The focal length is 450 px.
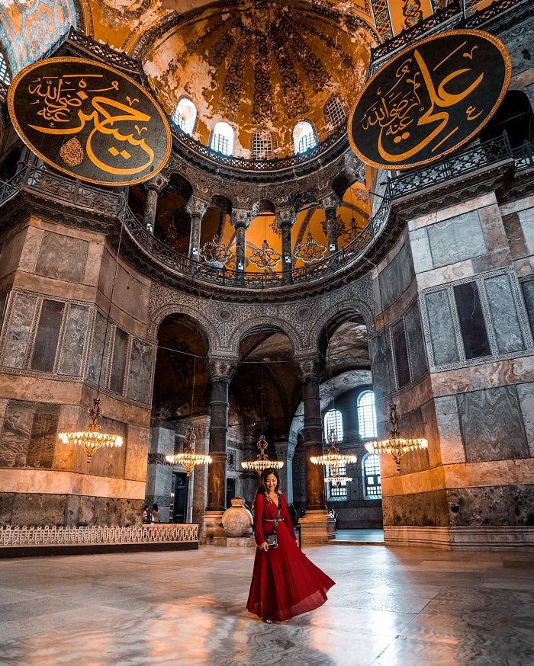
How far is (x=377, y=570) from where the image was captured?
5777 mm

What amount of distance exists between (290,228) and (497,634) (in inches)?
565

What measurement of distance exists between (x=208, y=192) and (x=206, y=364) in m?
6.06

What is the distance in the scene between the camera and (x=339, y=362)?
20172 mm

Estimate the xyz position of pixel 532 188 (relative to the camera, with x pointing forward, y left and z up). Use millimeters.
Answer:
(9883, -5823, 3175)

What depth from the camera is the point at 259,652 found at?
2.36m

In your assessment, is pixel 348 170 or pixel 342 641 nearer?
pixel 342 641

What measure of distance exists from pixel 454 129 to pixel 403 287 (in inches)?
152

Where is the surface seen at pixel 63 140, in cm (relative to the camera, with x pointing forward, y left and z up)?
(1129, 510, 483)

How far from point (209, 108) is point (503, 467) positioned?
15.2 m

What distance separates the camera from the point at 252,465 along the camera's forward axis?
13.6 metres

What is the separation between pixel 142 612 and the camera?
328 cm

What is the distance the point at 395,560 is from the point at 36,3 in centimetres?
1679

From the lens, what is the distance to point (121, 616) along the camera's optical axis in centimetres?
315

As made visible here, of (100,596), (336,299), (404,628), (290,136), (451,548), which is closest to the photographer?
(404,628)

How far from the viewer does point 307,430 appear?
1334 centimetres

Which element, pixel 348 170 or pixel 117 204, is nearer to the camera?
pixel 117 204

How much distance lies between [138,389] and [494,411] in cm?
842

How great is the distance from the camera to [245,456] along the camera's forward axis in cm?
2011

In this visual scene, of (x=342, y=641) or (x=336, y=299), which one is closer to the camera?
(x=342, y=641)

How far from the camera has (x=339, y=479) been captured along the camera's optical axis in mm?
15398

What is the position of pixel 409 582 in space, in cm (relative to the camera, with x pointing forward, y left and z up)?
(460, -145, -255)

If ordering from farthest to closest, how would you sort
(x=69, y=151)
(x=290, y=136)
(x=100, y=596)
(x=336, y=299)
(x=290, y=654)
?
(x=290, y=136), (x=336, y=299), (x=69, y=151), (x=100, y=596), (x=290, y=654)
